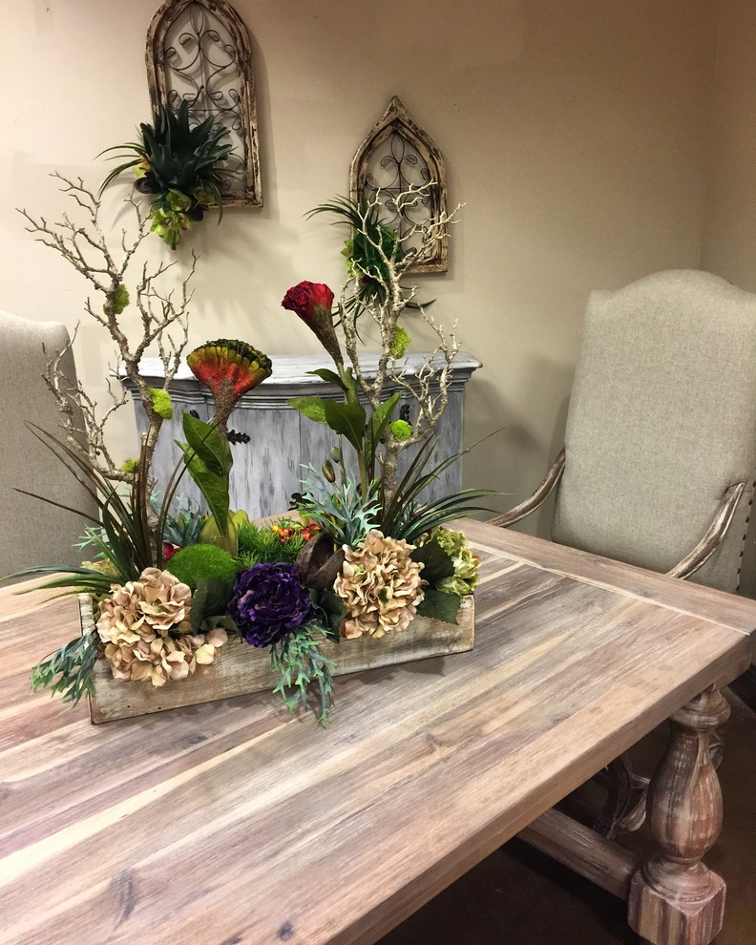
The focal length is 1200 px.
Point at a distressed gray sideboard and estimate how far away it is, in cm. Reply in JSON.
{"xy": [287, 429], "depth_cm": 307.4}
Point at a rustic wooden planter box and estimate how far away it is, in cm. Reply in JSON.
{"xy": [259, 671], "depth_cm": 173.6}
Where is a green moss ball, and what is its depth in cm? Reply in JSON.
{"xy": [201, 564], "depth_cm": 173.4}
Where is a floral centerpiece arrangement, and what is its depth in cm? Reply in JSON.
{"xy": [223, 552], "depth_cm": 177.4}
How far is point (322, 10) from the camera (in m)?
3.350
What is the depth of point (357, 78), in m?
3.436
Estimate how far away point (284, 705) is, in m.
1.712
